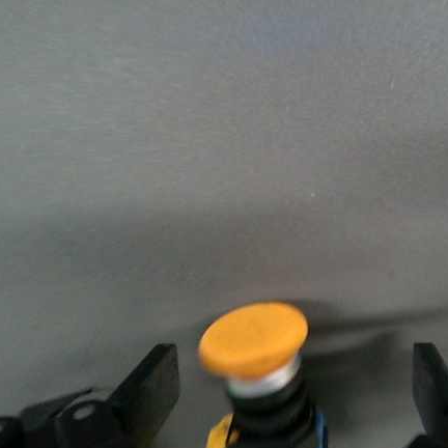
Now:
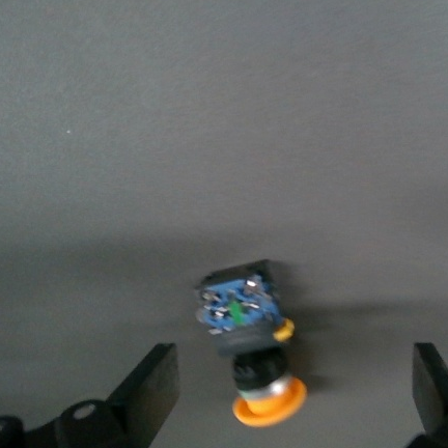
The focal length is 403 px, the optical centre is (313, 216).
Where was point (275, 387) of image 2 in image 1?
out of view
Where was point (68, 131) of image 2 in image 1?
out of view
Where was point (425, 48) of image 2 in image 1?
[254, 117]
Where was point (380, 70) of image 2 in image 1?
[198, 148]
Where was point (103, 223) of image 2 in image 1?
out of view
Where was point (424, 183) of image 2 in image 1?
[276, 286]
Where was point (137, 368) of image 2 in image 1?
on the gripper
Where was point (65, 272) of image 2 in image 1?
out of view
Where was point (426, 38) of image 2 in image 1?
[254, 105]
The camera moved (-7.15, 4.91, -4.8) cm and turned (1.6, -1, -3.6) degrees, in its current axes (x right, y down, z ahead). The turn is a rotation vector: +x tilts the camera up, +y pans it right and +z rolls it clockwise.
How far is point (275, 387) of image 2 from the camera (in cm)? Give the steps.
Match in image 1: out of view, so can't triangulate
Depth ≈ 21.0 cm
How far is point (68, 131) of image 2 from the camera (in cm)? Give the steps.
Match in image 1: out of view, so can't triangulate
Depth ≈ 21.1 cm
